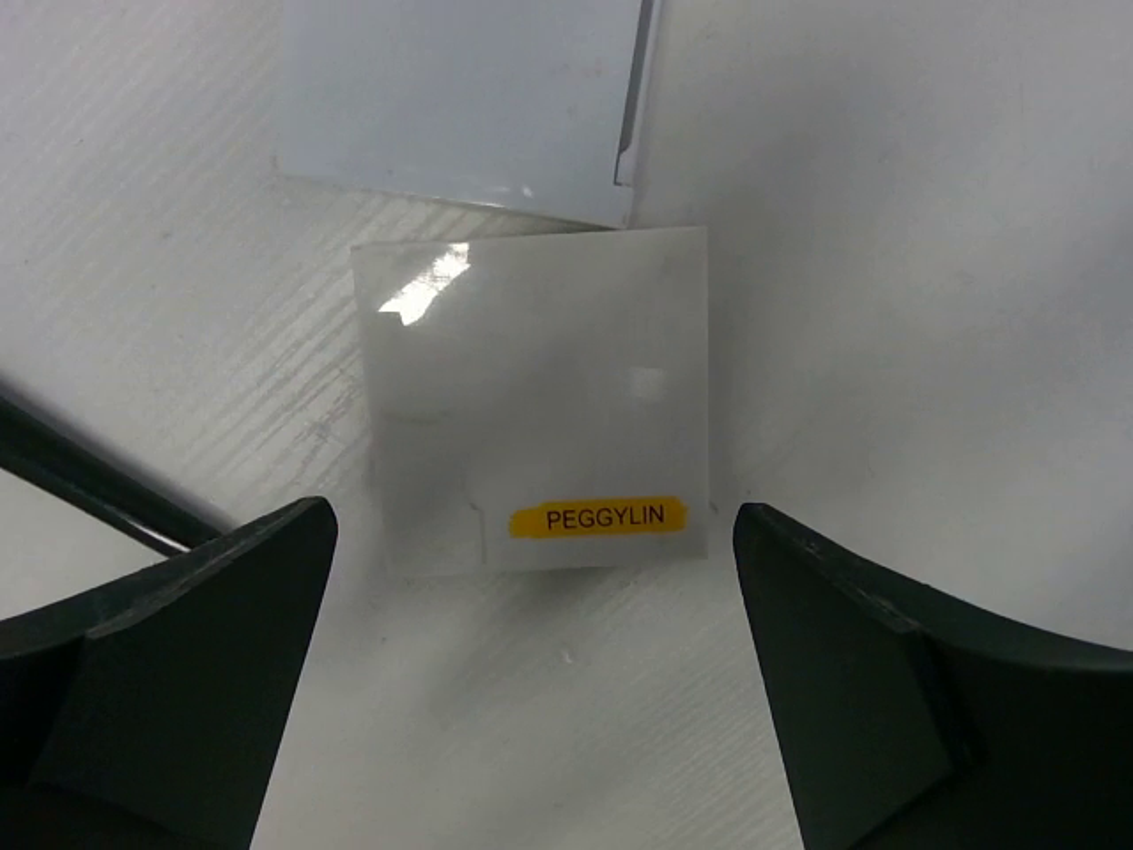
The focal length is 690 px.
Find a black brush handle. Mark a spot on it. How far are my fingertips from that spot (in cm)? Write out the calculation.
Where the fingertips would meet: pixel (534, 514), depth ≈ 14.9 cm
Black brush handle: pixel (89, 487), depth ≈ 15.7 cm
Ahead = object depth − fingertip depth = 15.7 − 14.9 = 0.8 cm
Right of the fingertips ≈ -10.2 cm
Down from the fingertips ≈ -0.5 cm
Straight-line distance = √(ahead² + right² + down²) = √(0.8² + (-10.2)² + (-0.5)²) = 10.2 cm
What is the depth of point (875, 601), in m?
0.089
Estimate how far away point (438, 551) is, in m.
0.162
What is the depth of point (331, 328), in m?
0.157
